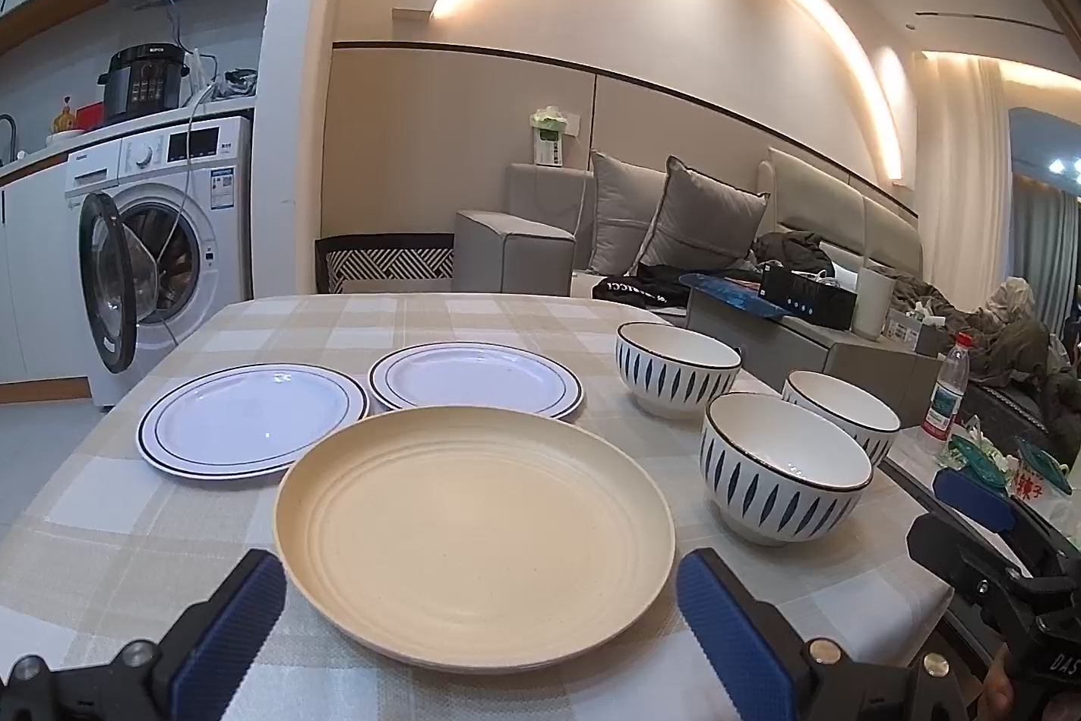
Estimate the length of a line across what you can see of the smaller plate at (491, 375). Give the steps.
Real span ≈ 18.7 cm
Edge pixels: (370, 372), (580, 383)
Apparent span = √((580 − 370)² + (383 − 372)²) = 210 px
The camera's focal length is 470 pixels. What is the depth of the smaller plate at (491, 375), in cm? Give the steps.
Depth = focal length × real span / apparent span = 470 × 18.7 / 210 = 41.9 cm
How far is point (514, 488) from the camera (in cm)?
26.8
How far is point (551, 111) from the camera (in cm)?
148.3
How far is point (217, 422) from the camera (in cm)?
31.5
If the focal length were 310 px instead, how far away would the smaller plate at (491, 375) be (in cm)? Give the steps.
Depth = focal length × real span / apparent span = 310 × 18.7 / 210 = 27.6 cm
